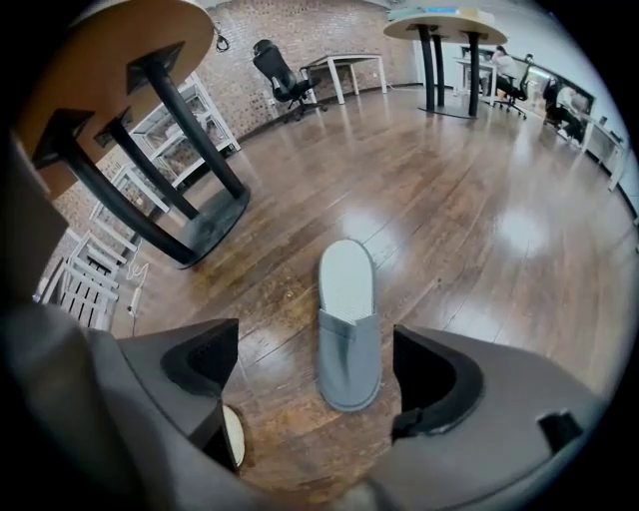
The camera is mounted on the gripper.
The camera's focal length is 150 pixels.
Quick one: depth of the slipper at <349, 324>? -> About 22.7 cm.
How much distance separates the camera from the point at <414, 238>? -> About 31.7 cm.
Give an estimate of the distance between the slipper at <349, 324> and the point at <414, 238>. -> About 24.9 cm.
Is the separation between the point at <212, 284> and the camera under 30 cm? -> No.
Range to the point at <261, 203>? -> About 60.3 cm.
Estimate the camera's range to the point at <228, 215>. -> About 63.3 cm.
